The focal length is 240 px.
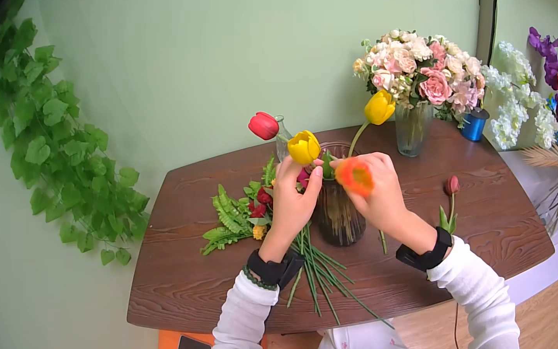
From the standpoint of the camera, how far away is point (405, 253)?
30.9 centimetres

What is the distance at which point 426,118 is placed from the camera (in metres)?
0.49

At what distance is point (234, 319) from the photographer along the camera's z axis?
31.0 centimetres

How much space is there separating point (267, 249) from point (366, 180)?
0.18 metres

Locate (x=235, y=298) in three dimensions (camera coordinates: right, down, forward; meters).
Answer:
(-0.072, 0.183, 0.322)

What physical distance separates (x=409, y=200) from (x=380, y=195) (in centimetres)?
29.7

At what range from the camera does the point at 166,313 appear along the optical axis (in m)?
0.48

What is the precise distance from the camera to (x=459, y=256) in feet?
0.79

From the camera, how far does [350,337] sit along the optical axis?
17.19 inches

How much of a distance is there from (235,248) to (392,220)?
39.0 centimetres

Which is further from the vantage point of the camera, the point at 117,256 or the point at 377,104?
the point at 117,256

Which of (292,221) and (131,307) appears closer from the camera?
(292,221)

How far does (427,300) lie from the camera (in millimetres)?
339

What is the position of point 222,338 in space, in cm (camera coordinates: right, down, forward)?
(-9.9, 24.7, 30.0)

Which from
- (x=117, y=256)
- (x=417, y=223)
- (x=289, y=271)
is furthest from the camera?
(x=117, y=256)

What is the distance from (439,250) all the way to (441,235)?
21mm

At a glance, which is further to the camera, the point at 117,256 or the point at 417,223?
the point at 117,256

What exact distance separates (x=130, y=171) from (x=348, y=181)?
27.50 inches

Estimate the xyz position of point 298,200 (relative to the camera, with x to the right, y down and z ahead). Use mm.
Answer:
(26, 35, 326)

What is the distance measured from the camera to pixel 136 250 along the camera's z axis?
0.74m

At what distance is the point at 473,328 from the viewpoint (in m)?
0.19

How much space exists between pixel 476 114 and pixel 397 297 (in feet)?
2.02

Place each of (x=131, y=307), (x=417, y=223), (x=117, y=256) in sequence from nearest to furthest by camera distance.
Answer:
1. (x=417, y=223)
2. (x=131, y=307)
3. (x=117, y=256)
